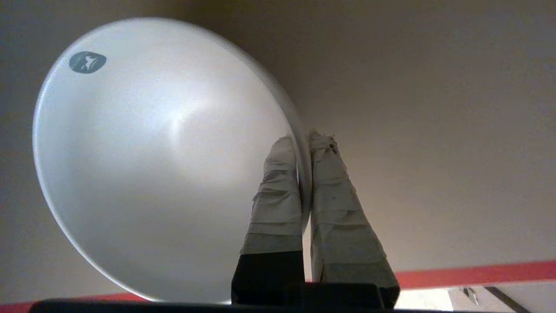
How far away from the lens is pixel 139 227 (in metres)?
0.14

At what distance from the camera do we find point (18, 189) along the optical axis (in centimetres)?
20.1

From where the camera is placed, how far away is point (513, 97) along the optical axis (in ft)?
0.45

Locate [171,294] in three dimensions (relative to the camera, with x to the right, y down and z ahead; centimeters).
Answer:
(-5.1, 6.5, 13.2)

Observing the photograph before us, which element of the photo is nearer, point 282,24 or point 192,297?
point 192,297

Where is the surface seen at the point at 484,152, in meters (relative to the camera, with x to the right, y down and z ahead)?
(0.104, -0.003, 0.140)

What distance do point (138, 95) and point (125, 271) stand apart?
0.09 metres

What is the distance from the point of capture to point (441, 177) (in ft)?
0.47

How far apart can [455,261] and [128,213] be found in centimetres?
16.9

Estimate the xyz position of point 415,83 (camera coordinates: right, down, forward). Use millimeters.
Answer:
(73, -39, 148)

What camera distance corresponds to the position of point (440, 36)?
147 millimetres

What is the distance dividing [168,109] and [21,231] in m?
0.15

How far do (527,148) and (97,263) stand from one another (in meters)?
0.21

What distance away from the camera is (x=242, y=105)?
149 mm

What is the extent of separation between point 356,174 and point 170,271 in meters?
0.11

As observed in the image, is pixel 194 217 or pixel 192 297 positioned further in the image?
pixel 194 217

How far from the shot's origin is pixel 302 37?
161 millimetres

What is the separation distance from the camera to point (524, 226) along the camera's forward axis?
0.13 metres

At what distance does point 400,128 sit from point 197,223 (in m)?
0.12

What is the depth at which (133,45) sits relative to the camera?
113 millimetres

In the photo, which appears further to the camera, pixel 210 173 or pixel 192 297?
pixel 210 173
